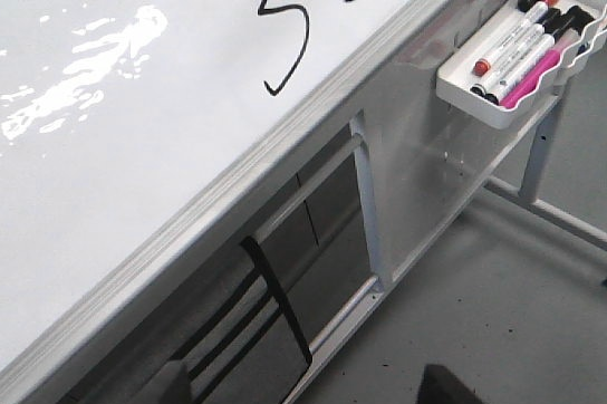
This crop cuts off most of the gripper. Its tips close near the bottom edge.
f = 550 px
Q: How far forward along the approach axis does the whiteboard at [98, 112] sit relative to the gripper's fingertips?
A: 200 millimeters
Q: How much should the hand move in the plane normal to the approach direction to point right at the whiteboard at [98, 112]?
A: 104 millimeters left / 36 millimeters up
